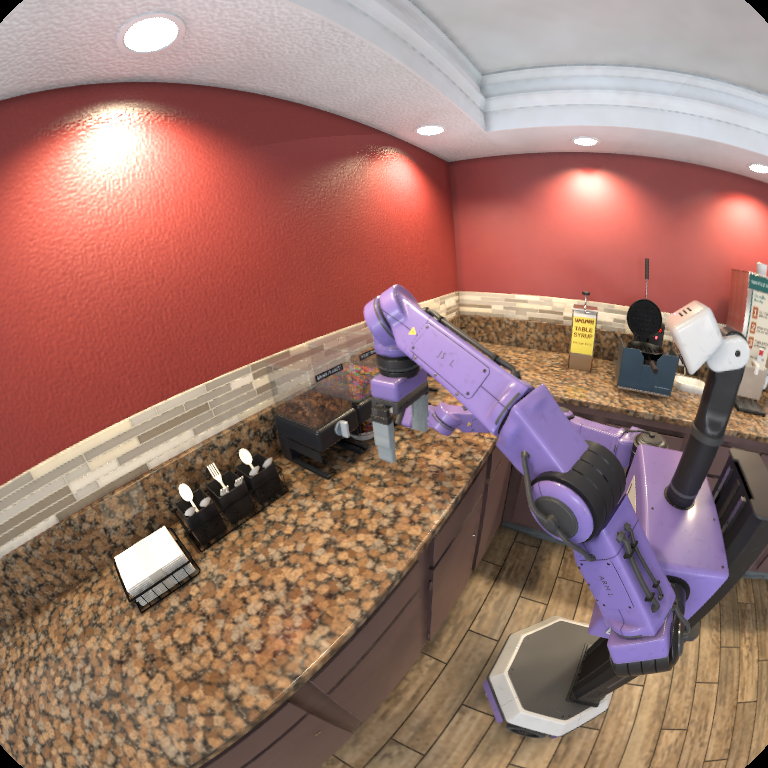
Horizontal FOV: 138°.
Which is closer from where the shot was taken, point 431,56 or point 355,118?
point 431,56

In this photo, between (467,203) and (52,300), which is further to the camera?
(467,203)

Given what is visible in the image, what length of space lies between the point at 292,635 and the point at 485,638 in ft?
3.602

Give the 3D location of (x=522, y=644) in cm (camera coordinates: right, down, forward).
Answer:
(50.3, 94.6, 80.2)

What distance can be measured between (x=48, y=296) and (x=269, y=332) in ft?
2.065

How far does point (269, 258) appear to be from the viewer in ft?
2.750

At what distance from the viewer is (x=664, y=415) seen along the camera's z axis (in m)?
0.909

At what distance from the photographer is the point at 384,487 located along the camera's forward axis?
0.808 metres

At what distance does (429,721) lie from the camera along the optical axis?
70.9cm

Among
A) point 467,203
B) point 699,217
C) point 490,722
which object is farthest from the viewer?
point 467,203

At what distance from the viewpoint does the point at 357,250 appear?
44.59 inches

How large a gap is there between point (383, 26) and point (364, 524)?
4.292 feet

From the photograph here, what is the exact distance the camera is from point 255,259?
80.1 cm

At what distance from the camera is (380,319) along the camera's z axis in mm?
426

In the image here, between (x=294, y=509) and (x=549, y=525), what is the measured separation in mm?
648

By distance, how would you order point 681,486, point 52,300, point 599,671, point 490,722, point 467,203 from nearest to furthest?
1. point 681,486
2. point 52,300
3. point 599,671
4. point 490,722
5. point 467,203

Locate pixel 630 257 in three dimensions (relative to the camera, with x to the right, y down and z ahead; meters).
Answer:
(1.298, -0.666, 1.226)

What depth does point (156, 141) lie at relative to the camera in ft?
1.528

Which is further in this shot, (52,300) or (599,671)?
(599,671)

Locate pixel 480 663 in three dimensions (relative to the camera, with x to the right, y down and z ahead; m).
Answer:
(0.406, 1.175, 0.927)

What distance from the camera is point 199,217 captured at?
0.633 metres

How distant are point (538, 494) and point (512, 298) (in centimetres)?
168.7

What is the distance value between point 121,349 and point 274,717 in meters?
0.814
